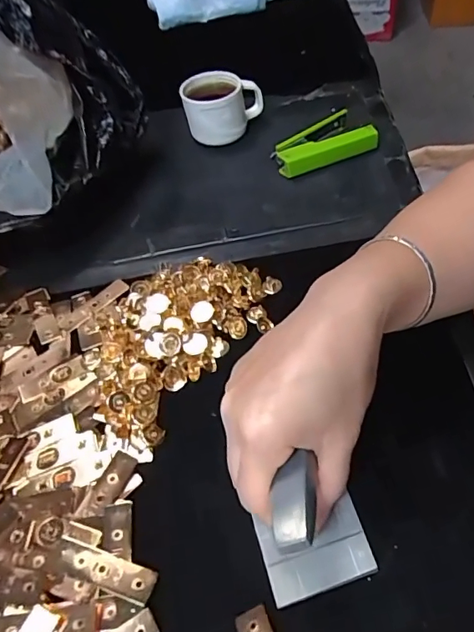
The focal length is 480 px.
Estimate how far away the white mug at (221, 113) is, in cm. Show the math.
Endpoints: (182, 105), (264, 105)
Physical span ~ 8.7 cm
Span in pixels = 264 - 182 = 82 px
Distance from the camera = focal length * physical span / span in pixels = 480 * 8.7 / 82 = 50.9 cm
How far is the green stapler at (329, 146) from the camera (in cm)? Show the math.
Endpoints: (274, 159), (372, 124)
Physical span ~ 10.5 cm
Span in pixels = sqrt((372 - 274)**2 + (159 - 124)**2) = 104 px
Distance from the camera = focal length * physical span / span in pixels = 480 * 10.5 / 104 = 48.5 cm
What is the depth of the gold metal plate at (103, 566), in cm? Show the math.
Endpoints: (60, 552), (152, 589)
Physical span ~ 5.4 cm
Span in pixels = sqrt((152 - 60)**2 + (589 - 552)**2) = 99 px
Distance from the camera = focal length * physical span / span in pixels = 480 * 5.4 / 99 = 26.2 cm
